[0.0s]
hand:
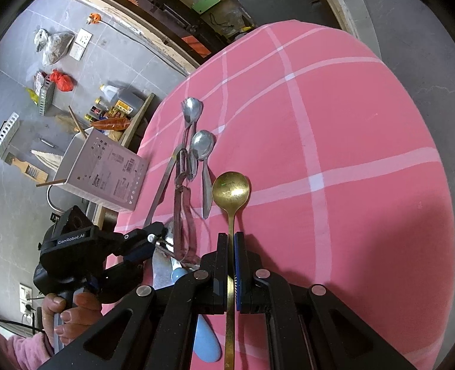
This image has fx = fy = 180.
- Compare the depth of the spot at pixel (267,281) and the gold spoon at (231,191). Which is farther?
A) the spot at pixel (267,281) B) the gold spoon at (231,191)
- B
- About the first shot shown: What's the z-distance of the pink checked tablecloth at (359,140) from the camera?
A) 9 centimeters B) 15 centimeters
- A
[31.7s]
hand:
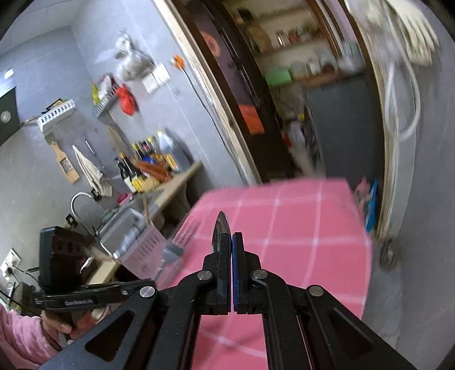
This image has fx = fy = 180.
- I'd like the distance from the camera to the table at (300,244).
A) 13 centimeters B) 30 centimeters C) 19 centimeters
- B
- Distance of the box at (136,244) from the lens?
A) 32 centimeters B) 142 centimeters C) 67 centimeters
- A
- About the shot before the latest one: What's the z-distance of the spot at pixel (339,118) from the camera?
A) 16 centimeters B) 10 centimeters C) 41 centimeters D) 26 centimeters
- B
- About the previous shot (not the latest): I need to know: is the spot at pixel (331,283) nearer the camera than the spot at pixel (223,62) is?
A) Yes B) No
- A
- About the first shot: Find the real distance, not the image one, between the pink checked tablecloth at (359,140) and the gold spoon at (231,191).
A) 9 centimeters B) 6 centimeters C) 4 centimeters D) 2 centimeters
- A
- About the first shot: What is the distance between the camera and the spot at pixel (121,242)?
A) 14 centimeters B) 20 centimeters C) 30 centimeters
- A
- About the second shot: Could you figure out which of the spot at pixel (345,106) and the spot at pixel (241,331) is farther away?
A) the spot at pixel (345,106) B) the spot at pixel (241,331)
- A
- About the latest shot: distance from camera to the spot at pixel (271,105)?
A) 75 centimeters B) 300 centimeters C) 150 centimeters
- C
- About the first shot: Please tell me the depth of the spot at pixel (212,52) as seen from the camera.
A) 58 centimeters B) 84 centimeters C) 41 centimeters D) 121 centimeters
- D
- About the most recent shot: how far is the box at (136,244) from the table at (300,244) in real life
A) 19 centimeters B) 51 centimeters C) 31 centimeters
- C
